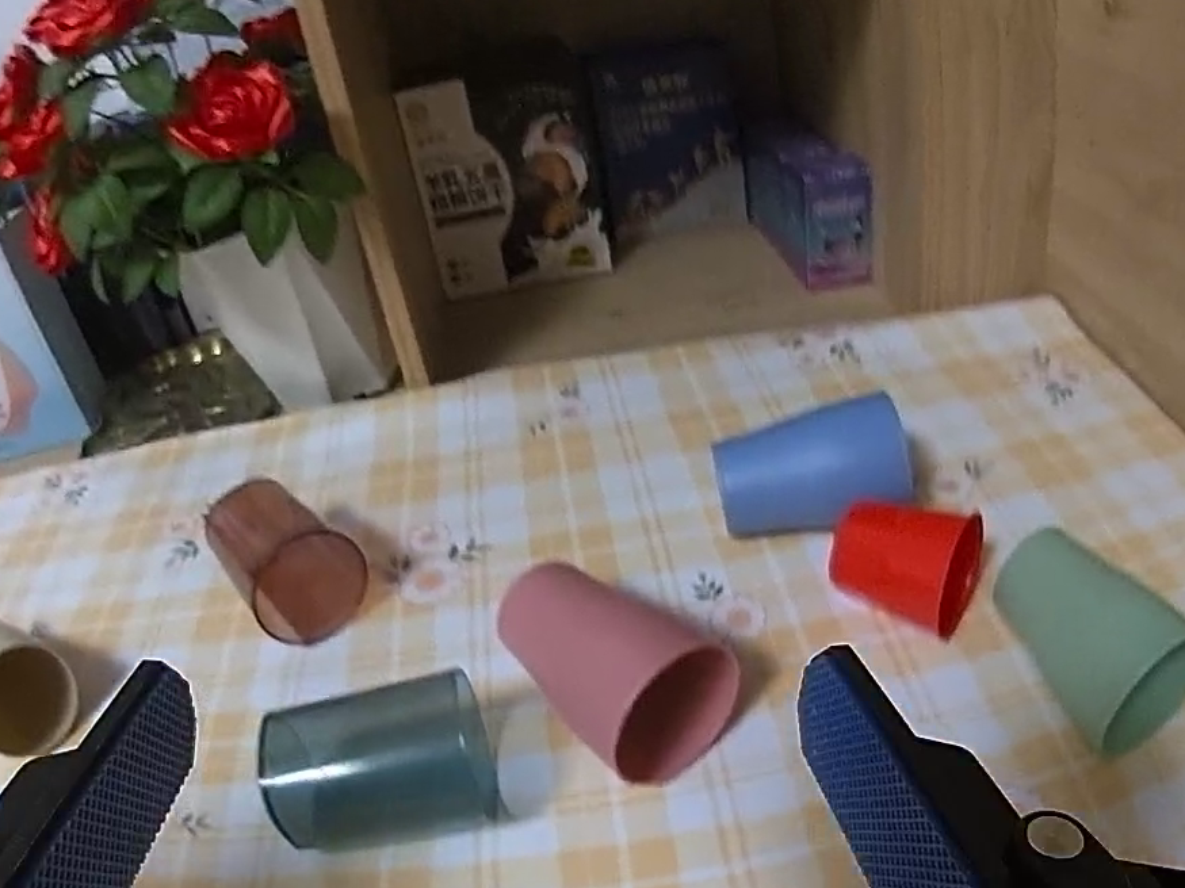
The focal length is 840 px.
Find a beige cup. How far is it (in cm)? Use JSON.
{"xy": [16, 692], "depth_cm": 43.2}
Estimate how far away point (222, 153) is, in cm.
47.9
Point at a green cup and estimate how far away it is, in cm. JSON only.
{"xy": [1108, 643], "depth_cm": 27.8}
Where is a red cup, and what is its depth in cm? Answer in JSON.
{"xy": [905, 558], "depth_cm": 36.0}
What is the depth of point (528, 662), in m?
0.380
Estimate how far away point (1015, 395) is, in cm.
50.7
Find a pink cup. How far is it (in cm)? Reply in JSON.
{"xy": [634, 680], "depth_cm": 31.6}
